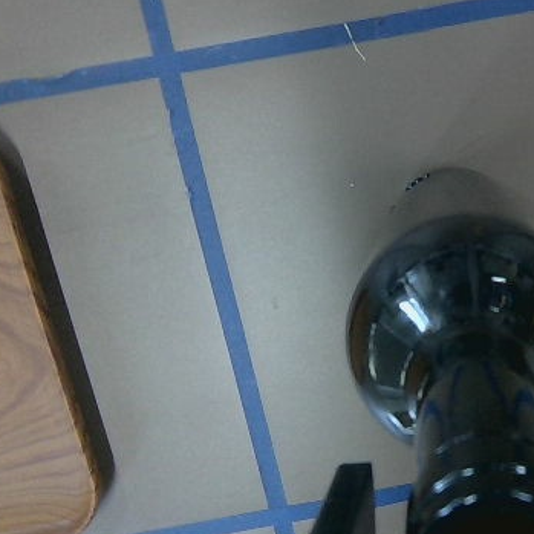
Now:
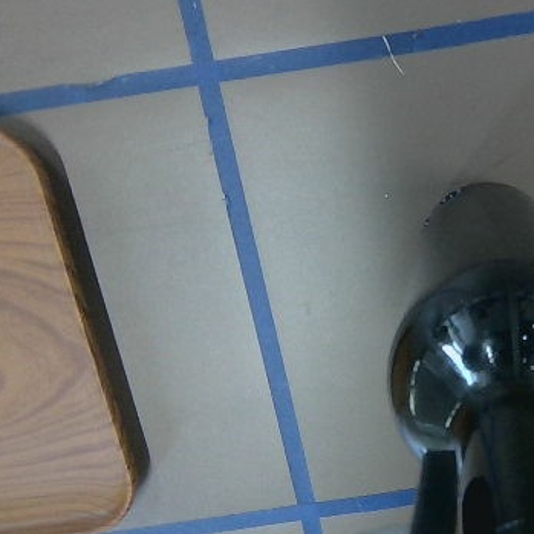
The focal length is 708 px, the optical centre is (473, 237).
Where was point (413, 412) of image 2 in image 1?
[374, 377]
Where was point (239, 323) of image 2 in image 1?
[205, 320]
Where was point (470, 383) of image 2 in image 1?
[423, 329]
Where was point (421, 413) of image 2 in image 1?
[382, 377]
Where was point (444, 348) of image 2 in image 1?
[401, 305]
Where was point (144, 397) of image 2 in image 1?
[108, 399]
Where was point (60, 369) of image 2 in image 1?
[20, 373]
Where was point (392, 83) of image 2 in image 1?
[355, 70]
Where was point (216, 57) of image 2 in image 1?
[177, 48]
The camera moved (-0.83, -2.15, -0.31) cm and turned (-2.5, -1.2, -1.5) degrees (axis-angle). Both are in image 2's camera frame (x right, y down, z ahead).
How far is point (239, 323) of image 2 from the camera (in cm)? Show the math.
In image 1: (205, 320)
Lens distortion: small
Without the rotation = (205, 320) rotated by (2.5, 1.2, 1.5) degrees = (221, 282)
Disparity in y = 282 - 323 = -41 px
Pixels from centre = 282 - 237 = 45 px
Depth = (focal length * move down - pixels from centre * move ahead) / disparity = (708 * (-2.15) - 45 * (-0.31)) / (-41) = (-1522.2 - (-13.95)) / (-41) = -1508.25 / (-41) = 36.8 cm
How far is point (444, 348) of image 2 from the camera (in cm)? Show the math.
In image 1: (401, 305)
Lens distortion: small
Without the rotation = (401, 305) rotated by (2.5, 1.2, 1.5) degrees = (415, 272)
Disparity in y = 272 - 348 = -76 px
Pixels from centre = 272 - 237 = 35 px
Depth = (focal length * move down - pixels from centre * move ahead) / disparity = (708 * (-2.15) - 35 * (-0.31)) / (-76) = (-1522.2 - (-10.85)) / (-76) = -1511.35 / (-76) = 19.9 cm
